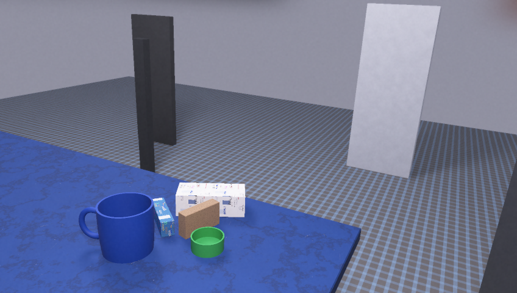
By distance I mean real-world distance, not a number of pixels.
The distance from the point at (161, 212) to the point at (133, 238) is 11.9 centimetres.
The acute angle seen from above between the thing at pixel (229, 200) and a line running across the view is 3°.
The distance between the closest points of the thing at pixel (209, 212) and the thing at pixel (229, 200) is 1.3 centimetres.
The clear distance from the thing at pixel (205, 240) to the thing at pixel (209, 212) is 1.8 centimetres.
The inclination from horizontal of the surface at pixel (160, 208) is 0°.
